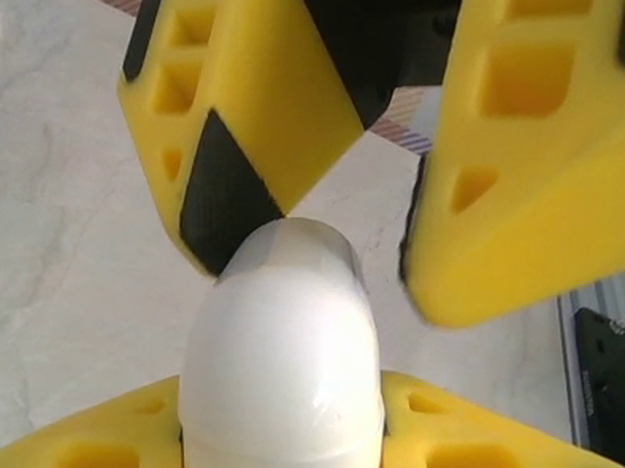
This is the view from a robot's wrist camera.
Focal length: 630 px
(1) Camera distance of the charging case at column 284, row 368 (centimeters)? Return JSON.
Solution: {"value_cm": 5.8}
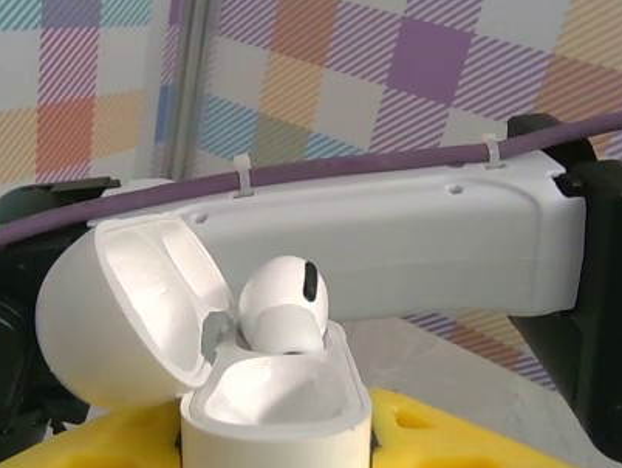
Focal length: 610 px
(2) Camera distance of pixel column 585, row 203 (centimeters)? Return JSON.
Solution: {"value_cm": 21.5}
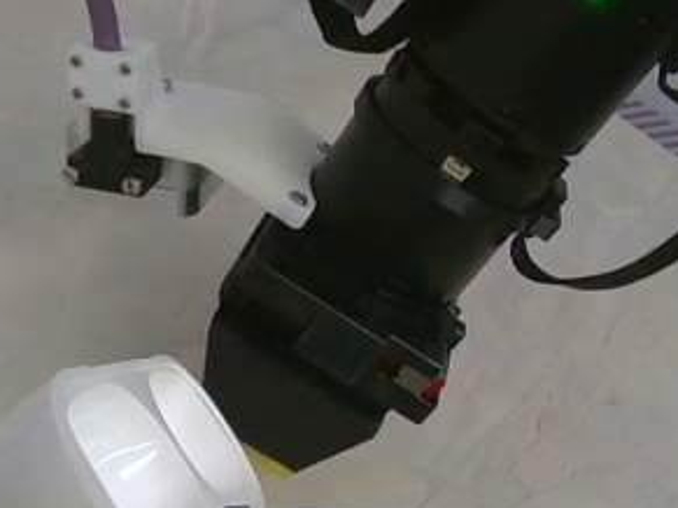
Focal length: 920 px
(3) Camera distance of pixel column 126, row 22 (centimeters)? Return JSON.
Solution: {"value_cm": 50.7}
